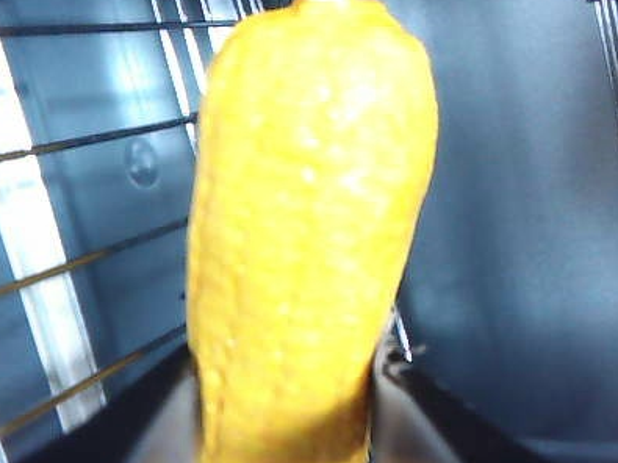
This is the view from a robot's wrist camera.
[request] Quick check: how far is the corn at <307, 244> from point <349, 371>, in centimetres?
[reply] It's about 2.3 centimetres.
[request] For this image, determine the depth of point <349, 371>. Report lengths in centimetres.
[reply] Somewhere near 11.0 centimetres.
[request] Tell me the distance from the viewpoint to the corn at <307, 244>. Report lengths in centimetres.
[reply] That's 10.1 centimetres.
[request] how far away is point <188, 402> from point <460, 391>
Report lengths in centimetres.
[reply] Looks like 25.8 centimetres.
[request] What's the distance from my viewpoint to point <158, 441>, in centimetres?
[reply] I'd say 9.1 centimetres.
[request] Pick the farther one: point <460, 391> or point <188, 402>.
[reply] My answer is point <460, 391>.
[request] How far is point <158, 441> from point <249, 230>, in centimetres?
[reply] I'd say 3.1 centimetres.
